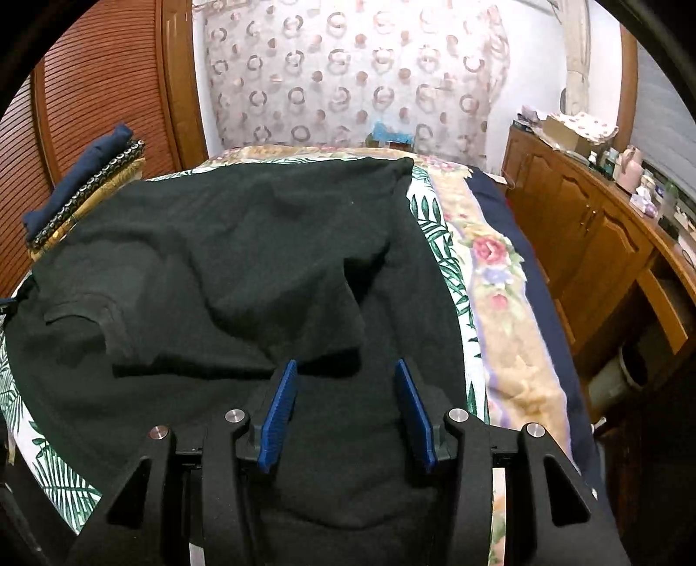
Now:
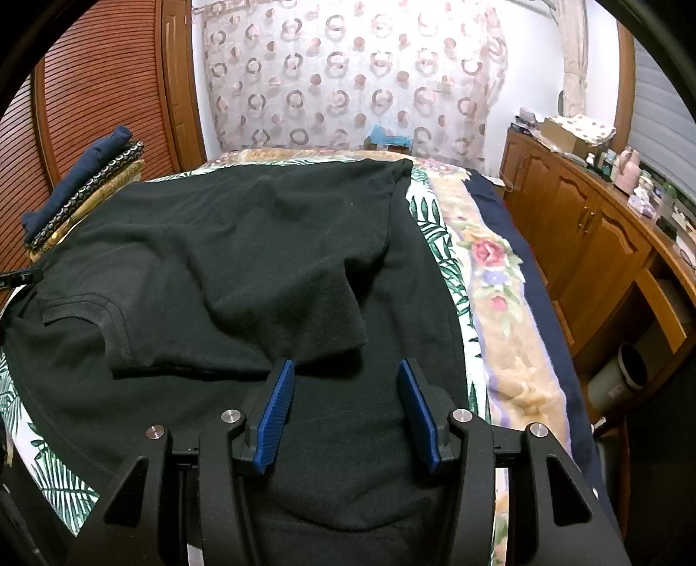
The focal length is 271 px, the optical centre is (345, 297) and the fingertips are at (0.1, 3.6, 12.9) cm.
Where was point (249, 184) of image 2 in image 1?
[249, 182]
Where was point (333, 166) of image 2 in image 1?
[334, 165]
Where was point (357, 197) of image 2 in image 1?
[357, 195]
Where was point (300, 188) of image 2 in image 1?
[301, 187]
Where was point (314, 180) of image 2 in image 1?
[314, 179]
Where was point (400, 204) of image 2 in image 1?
[401, 203]
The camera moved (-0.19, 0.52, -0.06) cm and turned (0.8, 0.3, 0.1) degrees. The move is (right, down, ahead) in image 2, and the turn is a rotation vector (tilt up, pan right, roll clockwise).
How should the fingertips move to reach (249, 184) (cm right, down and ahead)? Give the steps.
In image 1: (249, 182)
Lens distortion: too large to triangulate
Depth by eye: about 24.2 cm
Right of the camera: about -9.7 cm
Down from the camera: about -11.3 cm
From the fingertips = (right, down, depth) - fingertips = (-9.7, -11.3, 24.2) - (0.1, 3.6, 12.9) = (-9.8, -14.9, 11.3) cm
Would the fingertips close on that exact spot? no
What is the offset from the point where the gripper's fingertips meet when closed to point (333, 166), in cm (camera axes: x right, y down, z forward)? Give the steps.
In image 1: (334, 165)
Lens distortion: small
With the camera's turn undone = (334, 165) rotated by (-0.8, -0.3, -0.1) degrees = (332, 170)
Parallax in y = 170 - 166 = 4 px, too small to triangulate
Depth by eye: about 26.1 cm
Right of the camera: about -1.3 cm
Down from the camera: about -13.7 cm
From the fingertips = (right, down, depth) - fingertips = (-1.3, -13.7, 26.1) - (0.1, 3.6, 12.9) = (-1.4, -17.3, 13.2) cm
Would the fingertips close on that exact spot? no
